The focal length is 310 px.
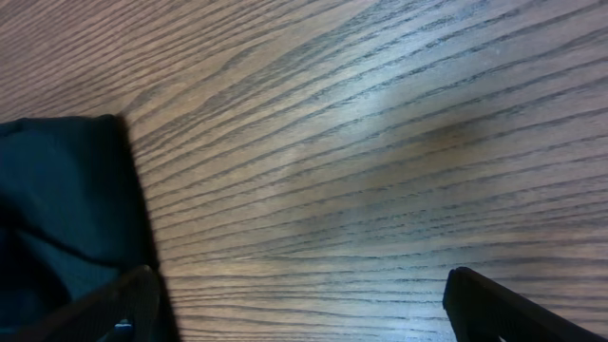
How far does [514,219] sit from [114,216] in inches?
8.81

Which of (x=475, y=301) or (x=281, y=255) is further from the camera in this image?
(x=281, y=255)

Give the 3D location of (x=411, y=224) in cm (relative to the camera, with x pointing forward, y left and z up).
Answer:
(15.7, -5.6, -2.8)

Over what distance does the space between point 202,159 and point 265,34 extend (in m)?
0.083

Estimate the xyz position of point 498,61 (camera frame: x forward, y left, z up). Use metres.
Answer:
(0.131, -0.085, 0.047)

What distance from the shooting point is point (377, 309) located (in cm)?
17.2

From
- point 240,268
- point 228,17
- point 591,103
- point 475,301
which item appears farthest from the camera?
point 240,268

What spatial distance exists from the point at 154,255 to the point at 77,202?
0.203ft

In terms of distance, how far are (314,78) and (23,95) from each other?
236 millimetres

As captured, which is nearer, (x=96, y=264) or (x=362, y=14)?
(x=362, y=14)

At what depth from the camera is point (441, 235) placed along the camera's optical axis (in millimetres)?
153

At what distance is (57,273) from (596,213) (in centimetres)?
31.4

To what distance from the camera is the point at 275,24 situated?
0.527 ft

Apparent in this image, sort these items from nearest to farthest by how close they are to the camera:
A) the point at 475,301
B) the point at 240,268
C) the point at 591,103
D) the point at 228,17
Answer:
1. the point at 475,301
2. the point at 591,103
3. the point at 228,17
4. the point at 240,268

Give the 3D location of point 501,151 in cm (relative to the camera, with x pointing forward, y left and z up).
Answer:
(13.7, -9.0, 0.8)

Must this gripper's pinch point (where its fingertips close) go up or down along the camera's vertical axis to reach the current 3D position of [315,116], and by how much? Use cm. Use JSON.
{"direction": "up", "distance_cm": 6.3}

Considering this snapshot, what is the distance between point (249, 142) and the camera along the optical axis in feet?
0.586

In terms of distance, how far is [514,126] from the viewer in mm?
134

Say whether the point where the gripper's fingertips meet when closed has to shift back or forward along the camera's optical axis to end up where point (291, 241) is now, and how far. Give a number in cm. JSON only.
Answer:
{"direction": "forward", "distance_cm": 8.7}

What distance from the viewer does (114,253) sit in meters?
0.197

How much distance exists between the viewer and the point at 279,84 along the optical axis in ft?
0.545

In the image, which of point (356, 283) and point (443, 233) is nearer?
point (443, 233)

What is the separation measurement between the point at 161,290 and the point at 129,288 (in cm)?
16.7

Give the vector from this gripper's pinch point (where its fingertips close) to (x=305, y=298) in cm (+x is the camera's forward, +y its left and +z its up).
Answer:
(9.1, -0.3, -4.3)

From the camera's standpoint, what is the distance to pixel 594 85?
0.122 meters

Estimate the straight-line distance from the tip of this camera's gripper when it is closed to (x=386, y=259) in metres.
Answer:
0.084

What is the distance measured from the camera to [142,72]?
195mm
